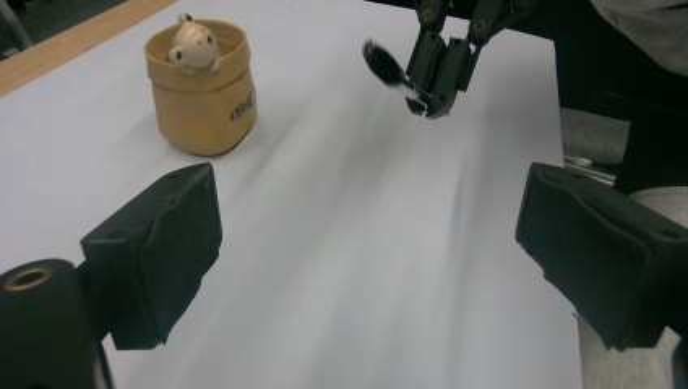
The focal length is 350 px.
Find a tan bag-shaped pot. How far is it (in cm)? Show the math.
Location: (206, 99)
Opposite edges: (153, 95), (252, 80)
Size in pixels = sqrt((252 - 153)^2 + (95 - 80)^2) = 100 px
Physical size: about 7.4 cm
Distance = focal length * physical size / size in pixels = 350 * 7.4 / 100 = 25.9 cm
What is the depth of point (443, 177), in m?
0.297
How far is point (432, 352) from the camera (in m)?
0.202
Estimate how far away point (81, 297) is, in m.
0.056
